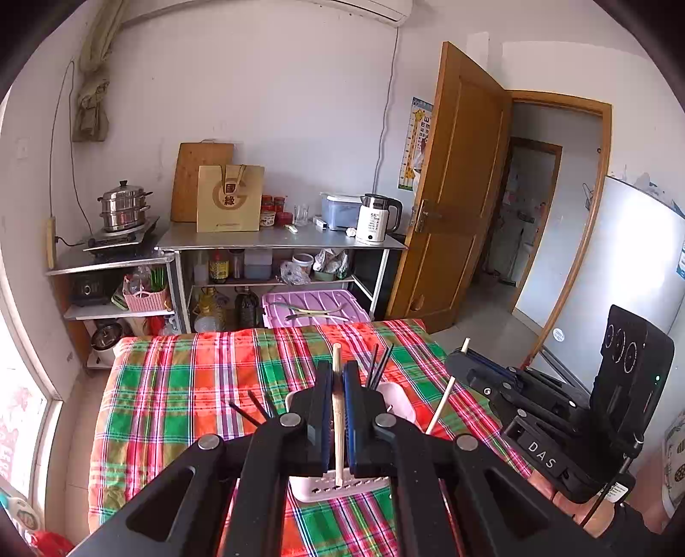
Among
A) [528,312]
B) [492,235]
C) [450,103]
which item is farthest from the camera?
[492,235]

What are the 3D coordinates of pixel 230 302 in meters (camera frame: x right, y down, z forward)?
(-0.668, 0.015, 1.517)

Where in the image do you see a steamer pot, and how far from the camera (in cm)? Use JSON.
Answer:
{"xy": [124, 206], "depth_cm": 82.9}

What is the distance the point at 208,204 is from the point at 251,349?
0.846 m

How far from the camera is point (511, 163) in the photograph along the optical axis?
2.509 m

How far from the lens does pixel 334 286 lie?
168.6 centimetres

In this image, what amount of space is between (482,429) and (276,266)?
1.360 m

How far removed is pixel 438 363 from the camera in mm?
591

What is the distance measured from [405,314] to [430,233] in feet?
1.796

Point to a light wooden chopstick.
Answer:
[338,429]

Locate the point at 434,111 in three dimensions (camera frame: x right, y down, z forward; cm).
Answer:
(48.3, -95.6, 102.1)

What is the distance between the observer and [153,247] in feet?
3.011

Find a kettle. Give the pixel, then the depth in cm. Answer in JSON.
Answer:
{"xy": [377, 219], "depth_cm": 120.6}

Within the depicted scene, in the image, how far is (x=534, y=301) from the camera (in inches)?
91.40

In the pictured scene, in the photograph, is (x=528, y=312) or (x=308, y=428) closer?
(x=308, y=428)

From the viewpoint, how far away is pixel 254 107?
1093 mm

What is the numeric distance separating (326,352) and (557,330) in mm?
944

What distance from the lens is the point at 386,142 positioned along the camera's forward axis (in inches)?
57.40

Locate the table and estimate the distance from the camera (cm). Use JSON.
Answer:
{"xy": [171, 386], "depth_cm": 39.8}

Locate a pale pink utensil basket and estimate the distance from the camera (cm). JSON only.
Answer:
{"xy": [398, 403], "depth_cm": 31.9}

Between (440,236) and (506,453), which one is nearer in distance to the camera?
(506,453)

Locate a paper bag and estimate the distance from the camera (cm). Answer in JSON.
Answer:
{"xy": [229, 199], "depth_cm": 107.5}

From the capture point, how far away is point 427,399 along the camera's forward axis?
486 mm
